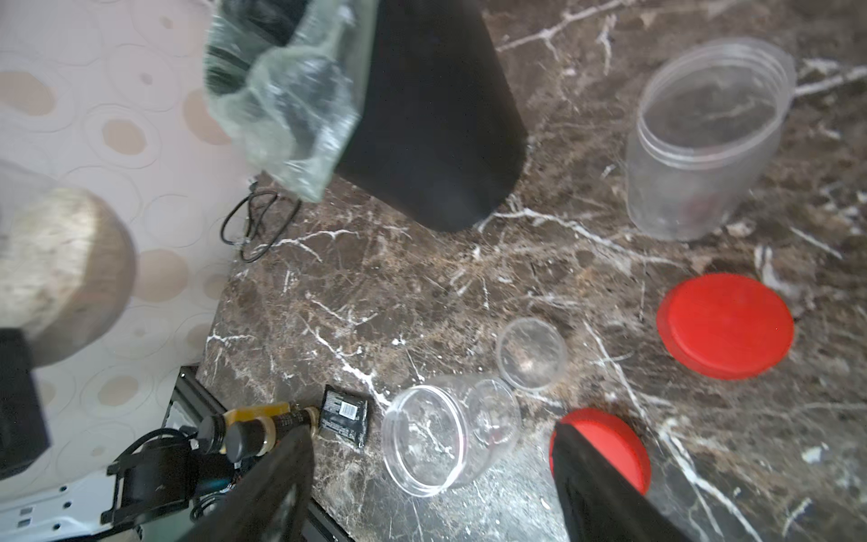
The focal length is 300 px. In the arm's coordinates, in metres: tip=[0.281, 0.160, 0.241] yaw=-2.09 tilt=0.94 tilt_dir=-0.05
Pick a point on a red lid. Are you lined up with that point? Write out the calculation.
Red lid: at (724, 320)
Going straight down, the gripper lands at: (562, 405)
Offset right in the picture ≈ 0.117 m
Offset up in the picture ≈ 0.057 m
Picture right, in the arm's axes = (cos(yaw), sin(yaw)) = (cos(-2.09), sin(-2.09)) = (-0.496, -0.868)
Picture up, in the arm's axes = (-sin(yaw), cos(yaw)) = (0.868, -0.496)
Move = offset right * picture right + offset up * picture up = 0.117 * (-0.496, -0.868) + 0.057 * (0.868, -0.496) = (-0.009, -0.130) m
New position = tip + move = (0.281, 0.160) + (-0.009, -0.130) = (0.272, 0.030) m
Length of the move = sqrt((-0.009)^2 + (-0.130)^2) = 0.130 m
Lined up (within 0.02 m)? 0.130 >= 0.02, so no
